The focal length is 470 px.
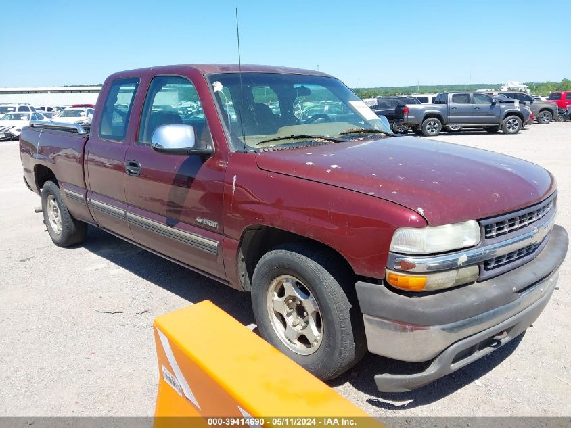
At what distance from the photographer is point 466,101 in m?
19.9

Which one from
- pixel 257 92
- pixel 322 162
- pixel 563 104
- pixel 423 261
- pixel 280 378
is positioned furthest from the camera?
pixel 563 104

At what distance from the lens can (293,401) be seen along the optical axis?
167 cm

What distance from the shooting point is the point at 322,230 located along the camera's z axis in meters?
2.54

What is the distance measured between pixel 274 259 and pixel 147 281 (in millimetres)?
2249

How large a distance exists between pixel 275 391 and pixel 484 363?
77.6 inches

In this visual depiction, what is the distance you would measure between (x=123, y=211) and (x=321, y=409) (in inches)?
121

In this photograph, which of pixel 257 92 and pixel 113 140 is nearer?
pixel 257 92

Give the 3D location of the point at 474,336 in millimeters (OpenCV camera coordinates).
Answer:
(955, 618, 2378)

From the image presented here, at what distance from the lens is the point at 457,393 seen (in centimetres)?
279

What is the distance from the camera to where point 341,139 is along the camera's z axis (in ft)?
11.4

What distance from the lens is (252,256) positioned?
320cm

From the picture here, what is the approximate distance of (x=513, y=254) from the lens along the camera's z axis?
2.60m

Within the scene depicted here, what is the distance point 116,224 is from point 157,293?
2.44 feet

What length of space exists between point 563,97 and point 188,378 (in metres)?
33.6

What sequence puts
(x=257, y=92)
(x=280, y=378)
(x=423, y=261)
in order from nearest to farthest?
(x=280, y=378) < (x=423, y=261) < (x=257, y=92)

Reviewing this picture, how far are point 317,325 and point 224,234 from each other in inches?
36.0

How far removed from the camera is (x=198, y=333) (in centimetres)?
209

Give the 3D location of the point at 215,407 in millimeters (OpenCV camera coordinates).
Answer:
(-274, 756, 1840)

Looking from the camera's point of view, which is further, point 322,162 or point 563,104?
point 563,104

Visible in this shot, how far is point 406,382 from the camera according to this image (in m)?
2.37

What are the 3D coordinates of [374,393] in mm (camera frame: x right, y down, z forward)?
(534, 1081, 2827)

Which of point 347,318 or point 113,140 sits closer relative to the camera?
point 347,318
